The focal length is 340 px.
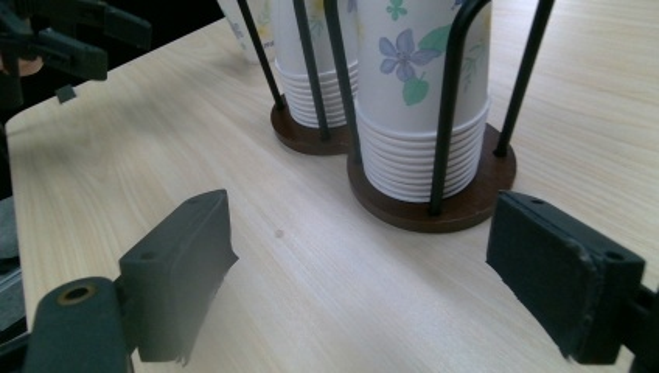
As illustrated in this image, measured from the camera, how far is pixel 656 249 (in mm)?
171

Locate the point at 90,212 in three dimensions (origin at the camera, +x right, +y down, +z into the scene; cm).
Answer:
(-19.0, 2.1, 26.8)

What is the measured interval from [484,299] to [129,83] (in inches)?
17.77

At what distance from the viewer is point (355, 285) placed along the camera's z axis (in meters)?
0.186

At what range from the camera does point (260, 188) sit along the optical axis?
25.0cm

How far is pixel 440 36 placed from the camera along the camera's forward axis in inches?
5.27

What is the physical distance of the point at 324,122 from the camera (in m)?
0.243

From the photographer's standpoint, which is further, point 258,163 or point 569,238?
point 258,163

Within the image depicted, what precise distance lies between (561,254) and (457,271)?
11.8cm

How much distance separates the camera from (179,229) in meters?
0.076

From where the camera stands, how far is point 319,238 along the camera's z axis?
0.211m

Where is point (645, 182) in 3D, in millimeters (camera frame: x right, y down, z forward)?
(187, -2, 198)

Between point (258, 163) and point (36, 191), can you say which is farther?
point (36, 191)

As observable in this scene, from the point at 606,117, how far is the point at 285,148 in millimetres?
237

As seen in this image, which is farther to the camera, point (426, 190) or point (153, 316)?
point (426, 190)

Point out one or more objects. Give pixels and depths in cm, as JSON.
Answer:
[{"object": "stacks", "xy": [423, 100], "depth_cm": 15.2}]

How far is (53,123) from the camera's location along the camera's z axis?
1.259ft

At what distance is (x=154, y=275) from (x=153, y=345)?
0.63 inches
